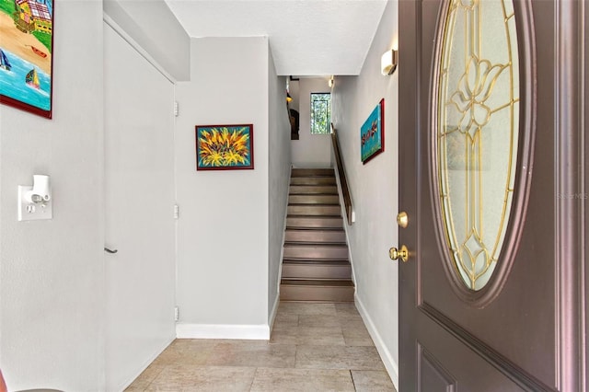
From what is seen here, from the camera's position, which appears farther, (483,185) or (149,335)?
(149,335)

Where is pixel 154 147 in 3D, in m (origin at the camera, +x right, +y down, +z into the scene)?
(-1.06, -0.36, 2.17)

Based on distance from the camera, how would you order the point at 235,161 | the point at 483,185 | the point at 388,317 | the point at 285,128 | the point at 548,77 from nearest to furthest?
1. the point at 548,77
2. the point at 483,185
3. the point at 388,317
4. the point at 235,161
5. the point at 285,128

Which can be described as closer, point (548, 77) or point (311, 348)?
point (548, 77)

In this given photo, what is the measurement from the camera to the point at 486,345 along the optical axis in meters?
0.63

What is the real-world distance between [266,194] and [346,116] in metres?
2.30

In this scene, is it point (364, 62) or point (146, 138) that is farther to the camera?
point (364, 62)

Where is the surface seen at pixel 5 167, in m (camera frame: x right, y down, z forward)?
(-0.99, -0.10, 0.98)

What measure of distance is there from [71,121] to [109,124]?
42 centimetres

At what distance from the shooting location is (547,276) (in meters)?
0.49

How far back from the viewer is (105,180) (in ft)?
5.36

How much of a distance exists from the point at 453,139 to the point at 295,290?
115 inches

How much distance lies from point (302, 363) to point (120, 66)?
7.64 feet

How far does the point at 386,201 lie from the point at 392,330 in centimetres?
87

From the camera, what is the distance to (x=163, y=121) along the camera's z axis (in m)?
2.30

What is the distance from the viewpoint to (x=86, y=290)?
1.34m

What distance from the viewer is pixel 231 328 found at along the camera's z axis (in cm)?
249

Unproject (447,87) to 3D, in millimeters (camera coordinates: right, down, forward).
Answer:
(446, -315, 839)

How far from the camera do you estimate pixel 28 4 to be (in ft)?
3.41

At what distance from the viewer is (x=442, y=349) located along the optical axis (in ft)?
2.60

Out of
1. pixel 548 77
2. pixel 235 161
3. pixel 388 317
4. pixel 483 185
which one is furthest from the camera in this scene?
pixel 235 161

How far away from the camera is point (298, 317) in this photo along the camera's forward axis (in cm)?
292

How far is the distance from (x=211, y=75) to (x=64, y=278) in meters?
1.90
